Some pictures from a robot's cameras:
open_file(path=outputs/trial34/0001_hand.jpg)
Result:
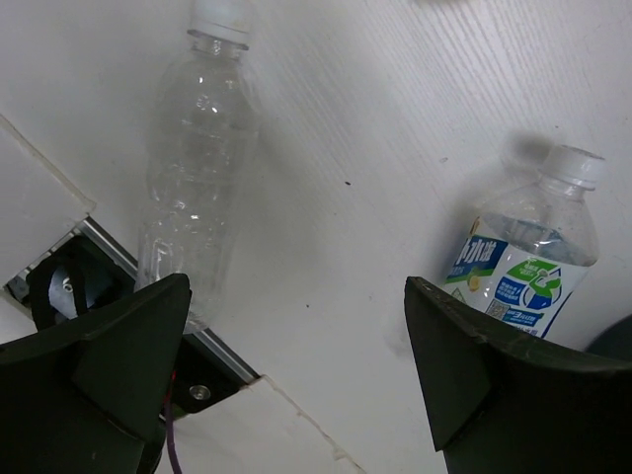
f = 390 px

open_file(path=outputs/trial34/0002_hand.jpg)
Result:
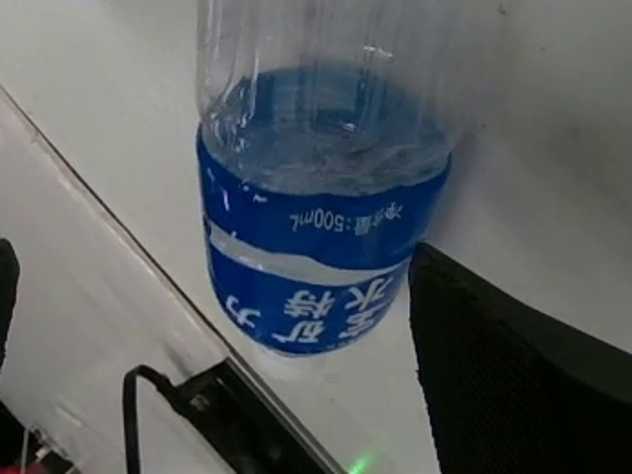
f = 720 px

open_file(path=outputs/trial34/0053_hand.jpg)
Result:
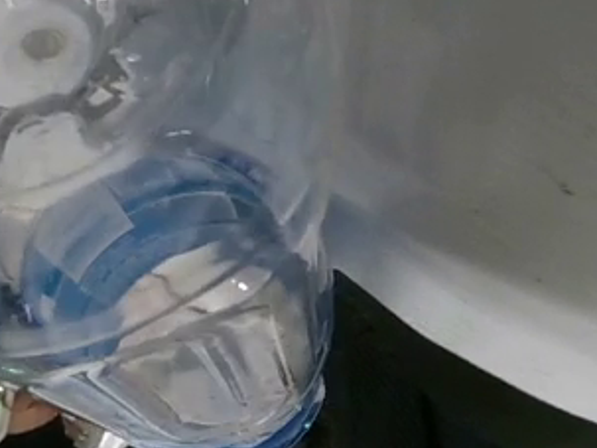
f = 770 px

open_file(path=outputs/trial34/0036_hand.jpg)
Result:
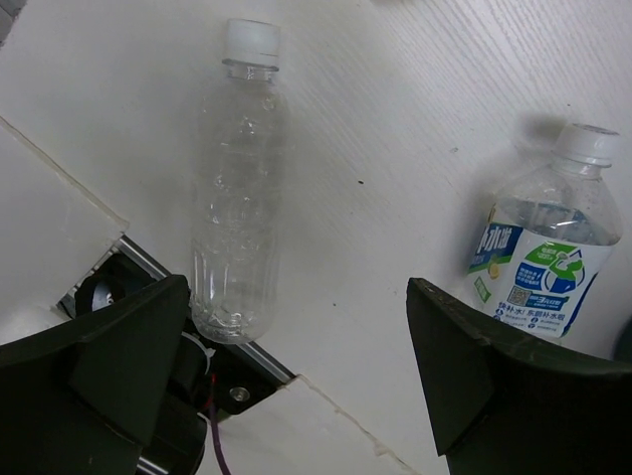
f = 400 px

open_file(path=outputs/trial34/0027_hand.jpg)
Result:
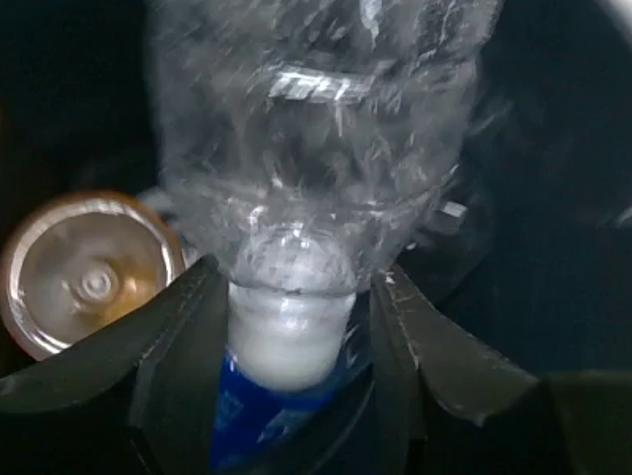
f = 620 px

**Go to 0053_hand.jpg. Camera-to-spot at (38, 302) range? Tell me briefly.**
About 96 millimetres.

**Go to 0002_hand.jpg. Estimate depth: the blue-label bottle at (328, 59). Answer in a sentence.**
The camera is 220 millimetres from the blue-label bottle at (328, 59).

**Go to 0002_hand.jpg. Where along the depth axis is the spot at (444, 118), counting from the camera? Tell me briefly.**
Roughly 208 millimetres.

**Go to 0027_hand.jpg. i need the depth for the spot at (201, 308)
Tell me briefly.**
Somewhere near 118 millimetres.

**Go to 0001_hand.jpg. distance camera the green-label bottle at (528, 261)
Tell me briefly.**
Maybe 227 millimetres.

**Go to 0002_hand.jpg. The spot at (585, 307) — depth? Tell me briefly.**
Approximately 221 millimetres.

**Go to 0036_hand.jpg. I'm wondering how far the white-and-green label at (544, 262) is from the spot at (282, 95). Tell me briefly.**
Around 194 millimetres.

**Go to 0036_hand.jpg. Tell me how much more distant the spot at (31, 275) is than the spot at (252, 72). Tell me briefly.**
About 98 millimetres.

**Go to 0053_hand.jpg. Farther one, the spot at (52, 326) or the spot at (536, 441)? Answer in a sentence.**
That would be the spot at (52, 326).

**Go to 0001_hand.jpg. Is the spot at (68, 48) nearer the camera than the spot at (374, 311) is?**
Yes.

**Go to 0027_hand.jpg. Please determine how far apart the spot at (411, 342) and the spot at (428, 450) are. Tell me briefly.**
Roughly 28 millimetres in a straight line.

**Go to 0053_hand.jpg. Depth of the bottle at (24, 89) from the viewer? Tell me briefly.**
Close to 91 millimetres.

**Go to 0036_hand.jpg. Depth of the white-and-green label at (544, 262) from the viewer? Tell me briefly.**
Estimated at 235 millimetres.

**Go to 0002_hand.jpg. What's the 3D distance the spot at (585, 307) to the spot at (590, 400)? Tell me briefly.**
Approximately 153 millimetres.

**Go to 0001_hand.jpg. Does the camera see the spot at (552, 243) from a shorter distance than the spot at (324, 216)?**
Yes.

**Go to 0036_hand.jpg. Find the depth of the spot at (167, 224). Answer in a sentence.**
Its depth is about 313 millimetres.

